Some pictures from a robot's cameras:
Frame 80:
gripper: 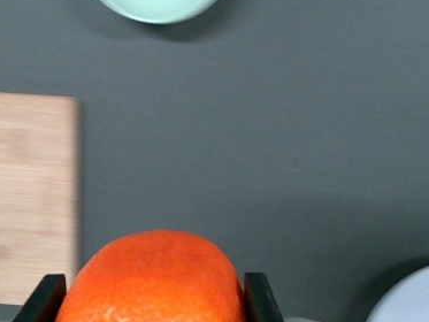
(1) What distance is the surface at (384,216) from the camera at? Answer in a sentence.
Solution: That's 19.5 inches.
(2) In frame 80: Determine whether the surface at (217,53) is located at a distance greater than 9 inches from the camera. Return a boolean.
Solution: True
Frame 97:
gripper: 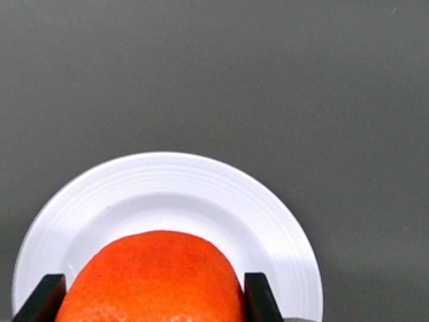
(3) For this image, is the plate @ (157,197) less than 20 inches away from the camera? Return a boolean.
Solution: True
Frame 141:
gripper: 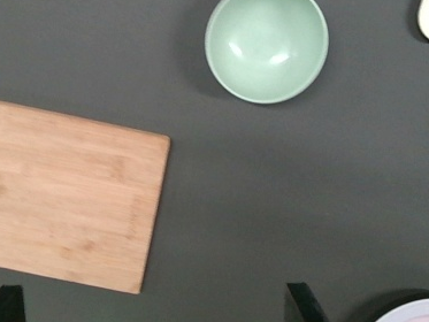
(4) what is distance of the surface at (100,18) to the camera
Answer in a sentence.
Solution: That's 21.0 inches.
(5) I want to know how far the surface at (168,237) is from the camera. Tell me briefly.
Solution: Close to 24.8 inches.
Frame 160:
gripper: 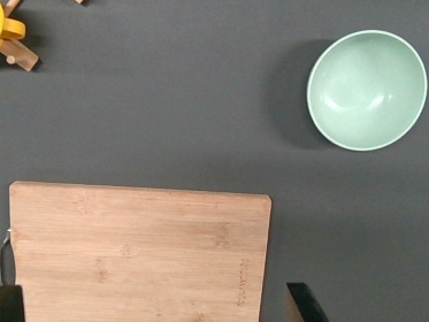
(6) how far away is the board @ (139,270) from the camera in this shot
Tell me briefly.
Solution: Close to 23.0 inches.
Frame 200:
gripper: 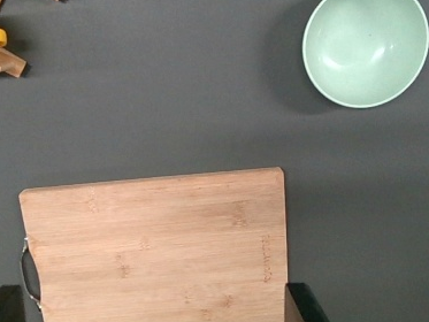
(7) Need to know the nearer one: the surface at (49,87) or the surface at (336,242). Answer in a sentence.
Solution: The surface at (49,87) is closest.
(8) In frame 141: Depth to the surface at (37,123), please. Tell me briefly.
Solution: 22.0 inches or so.
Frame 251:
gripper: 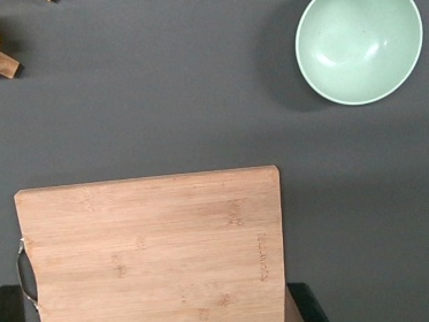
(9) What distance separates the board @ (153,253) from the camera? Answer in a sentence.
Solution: It's 22.6 inches away.
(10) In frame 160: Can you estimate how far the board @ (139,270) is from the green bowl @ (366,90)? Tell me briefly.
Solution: Looks like 14.3 inches.
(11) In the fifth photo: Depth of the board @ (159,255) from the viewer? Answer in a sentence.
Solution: I'd say 22.7 inches.
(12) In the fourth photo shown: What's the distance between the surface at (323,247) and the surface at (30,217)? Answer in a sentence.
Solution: The distance is about 15.2 inches.
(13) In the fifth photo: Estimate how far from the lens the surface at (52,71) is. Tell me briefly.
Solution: About 20.3 inches.
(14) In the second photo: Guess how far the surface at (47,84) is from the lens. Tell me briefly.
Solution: Around 13.0 inches.
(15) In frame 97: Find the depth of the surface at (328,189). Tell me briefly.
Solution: 13.6 inches or so.
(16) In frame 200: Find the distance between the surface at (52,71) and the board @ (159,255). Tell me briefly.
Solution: Just about 10.5 inches.
